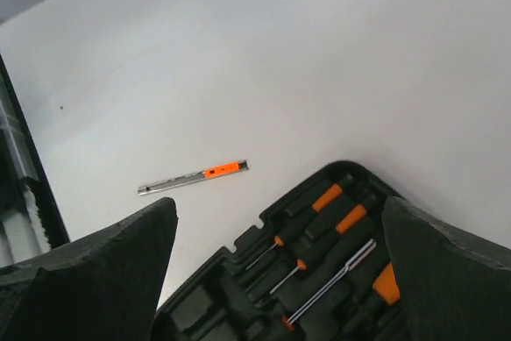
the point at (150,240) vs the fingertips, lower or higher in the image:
Lower.
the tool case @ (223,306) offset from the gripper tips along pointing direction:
0.012 metres.
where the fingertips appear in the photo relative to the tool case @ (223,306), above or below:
Above.
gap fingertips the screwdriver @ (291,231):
0.172 metres.
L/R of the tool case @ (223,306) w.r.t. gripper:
Left.
